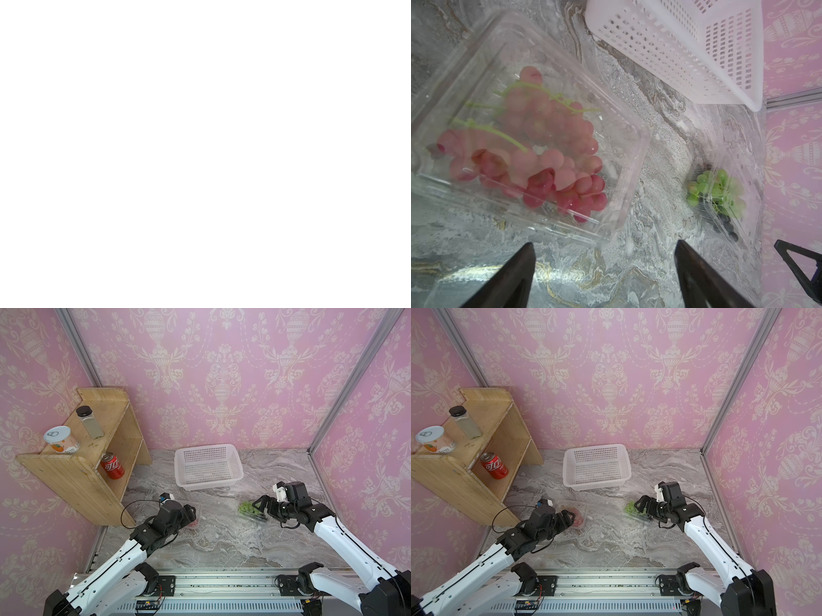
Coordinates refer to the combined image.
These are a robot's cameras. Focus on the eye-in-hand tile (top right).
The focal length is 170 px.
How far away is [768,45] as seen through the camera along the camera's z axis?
0.551m

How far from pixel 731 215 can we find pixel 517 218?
0.343m

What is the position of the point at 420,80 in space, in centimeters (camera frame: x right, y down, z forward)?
(-16.1, -5.6, 13.0)

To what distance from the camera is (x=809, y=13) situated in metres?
0.457

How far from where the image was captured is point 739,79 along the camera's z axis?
1.142 ft

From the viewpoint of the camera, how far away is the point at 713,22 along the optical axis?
1.289 feet

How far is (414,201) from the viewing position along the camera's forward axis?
4.97 inches

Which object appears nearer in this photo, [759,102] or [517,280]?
[517,280]

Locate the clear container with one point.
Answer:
(489,47)

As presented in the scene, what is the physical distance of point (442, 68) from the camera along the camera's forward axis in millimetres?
139

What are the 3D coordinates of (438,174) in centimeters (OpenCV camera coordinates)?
(-14.9, 1.6, 13.5)

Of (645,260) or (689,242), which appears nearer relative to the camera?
(645,260)

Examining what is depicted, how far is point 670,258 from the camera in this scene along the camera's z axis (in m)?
0.313

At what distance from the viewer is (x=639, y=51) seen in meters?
0.236

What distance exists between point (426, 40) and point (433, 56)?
12 mm

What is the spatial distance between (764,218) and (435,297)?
34.57 inches

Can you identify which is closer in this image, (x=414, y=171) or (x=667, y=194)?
(x=414, y=171)

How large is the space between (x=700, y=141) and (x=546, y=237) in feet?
1.169
